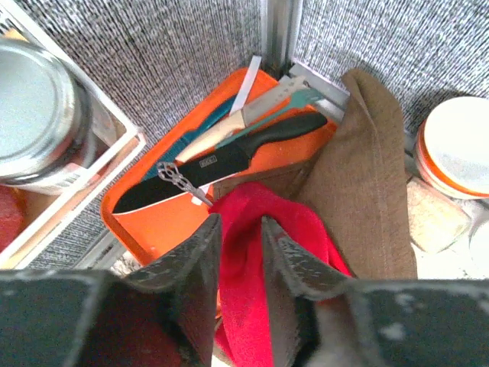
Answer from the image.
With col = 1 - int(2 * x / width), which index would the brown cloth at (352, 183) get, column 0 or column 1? column 0
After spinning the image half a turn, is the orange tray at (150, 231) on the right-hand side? yes
